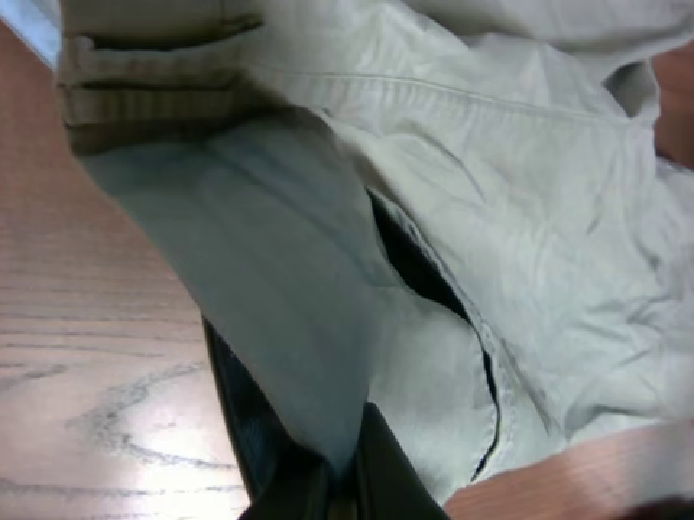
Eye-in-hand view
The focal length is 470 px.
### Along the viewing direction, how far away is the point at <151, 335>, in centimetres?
about 25 centimetres

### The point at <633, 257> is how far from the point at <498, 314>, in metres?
about 0.15 metres

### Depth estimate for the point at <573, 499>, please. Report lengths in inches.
about 16 inches

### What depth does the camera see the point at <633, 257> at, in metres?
about 0.40 metres

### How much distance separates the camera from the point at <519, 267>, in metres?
about 0.35 metres

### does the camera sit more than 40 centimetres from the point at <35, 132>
no

